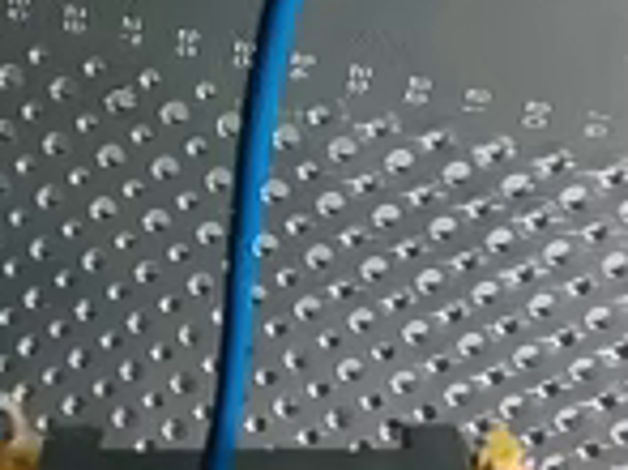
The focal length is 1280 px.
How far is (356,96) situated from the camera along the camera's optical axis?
44.0 cm

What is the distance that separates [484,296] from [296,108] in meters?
0.095

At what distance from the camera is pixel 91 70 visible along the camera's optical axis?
1.464 feet

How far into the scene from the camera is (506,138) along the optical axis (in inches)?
17.33

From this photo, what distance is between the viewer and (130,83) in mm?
446

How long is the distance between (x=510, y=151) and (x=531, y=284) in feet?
0.157

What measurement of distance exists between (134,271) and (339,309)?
0.076 metres

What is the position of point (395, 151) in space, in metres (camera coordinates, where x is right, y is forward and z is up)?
(0.028, 0.446, 0.028)

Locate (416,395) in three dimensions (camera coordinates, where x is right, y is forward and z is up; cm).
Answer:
(3.7, 47.0, -5.9)

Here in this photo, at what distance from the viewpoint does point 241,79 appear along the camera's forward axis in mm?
442

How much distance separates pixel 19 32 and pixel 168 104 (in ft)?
0.188

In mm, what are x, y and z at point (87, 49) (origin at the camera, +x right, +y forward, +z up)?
(-78, 443, 64)

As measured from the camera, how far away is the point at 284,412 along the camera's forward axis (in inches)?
18.89

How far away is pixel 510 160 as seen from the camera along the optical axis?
0.442 m

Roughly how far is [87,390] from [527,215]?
175 millimetres

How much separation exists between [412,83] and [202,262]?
3.86 inches

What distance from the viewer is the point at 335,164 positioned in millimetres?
448

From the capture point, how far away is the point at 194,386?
47.9 cm
